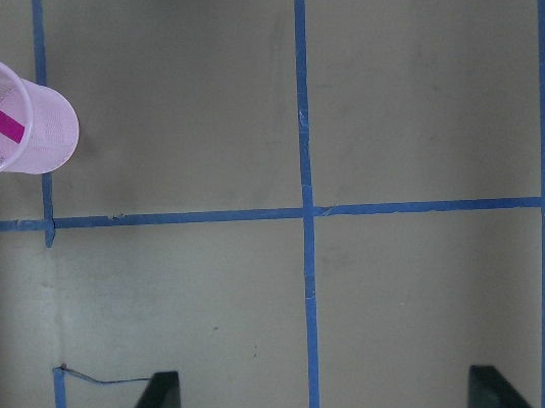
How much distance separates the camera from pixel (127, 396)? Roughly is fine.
18 inches.

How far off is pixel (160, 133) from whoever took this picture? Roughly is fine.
18 inches.

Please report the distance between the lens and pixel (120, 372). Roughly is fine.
18 inches.

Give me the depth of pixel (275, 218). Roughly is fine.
18 inches.

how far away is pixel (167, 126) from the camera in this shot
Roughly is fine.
18 inches.

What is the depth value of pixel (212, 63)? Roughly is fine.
18 inches.

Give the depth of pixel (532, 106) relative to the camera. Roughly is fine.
18 inches.

